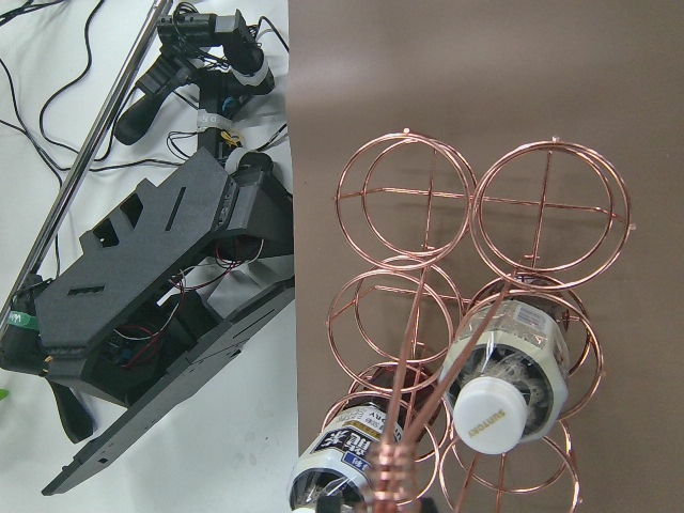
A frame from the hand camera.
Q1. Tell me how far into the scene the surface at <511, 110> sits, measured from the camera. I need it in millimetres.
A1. Roughly 410 mm.

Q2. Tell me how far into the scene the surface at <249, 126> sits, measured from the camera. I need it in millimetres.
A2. Roughly 601 mm.

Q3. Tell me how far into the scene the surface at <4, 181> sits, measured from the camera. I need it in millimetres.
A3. Roughly 741 mm.

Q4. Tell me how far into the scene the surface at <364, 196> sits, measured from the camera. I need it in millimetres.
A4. Roughly 452 mm.

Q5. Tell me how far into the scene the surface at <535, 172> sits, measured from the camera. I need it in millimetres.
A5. Roughly 408 mm.

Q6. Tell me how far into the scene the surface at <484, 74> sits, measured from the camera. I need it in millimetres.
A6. Roughly 415 mm.

